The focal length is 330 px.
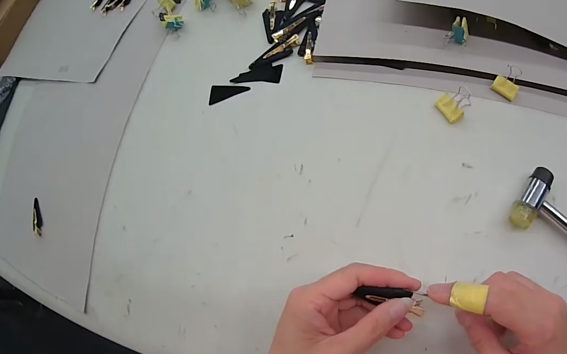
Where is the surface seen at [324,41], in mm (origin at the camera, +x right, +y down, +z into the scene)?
(38, -146, 337)

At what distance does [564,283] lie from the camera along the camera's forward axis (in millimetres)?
211

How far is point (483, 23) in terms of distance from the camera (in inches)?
11.24

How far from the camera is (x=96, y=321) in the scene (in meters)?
0.33

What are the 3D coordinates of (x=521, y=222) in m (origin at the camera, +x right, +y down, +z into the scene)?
(0.197, 0.036, 0.224)

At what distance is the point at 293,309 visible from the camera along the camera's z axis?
0.21 metres

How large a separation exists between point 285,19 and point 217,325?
0.34 metres

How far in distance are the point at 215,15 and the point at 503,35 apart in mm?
358

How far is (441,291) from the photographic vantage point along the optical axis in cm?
19.4

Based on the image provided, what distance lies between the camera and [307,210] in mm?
297

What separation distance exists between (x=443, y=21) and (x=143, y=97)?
0.37 meters

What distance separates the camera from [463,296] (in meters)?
0.18

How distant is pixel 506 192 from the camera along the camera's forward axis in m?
0.25

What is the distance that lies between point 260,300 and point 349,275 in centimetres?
10.6

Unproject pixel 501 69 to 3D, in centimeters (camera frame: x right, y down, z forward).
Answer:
(21.6, -11.8, 27.5)

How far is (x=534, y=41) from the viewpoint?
0.869 ft
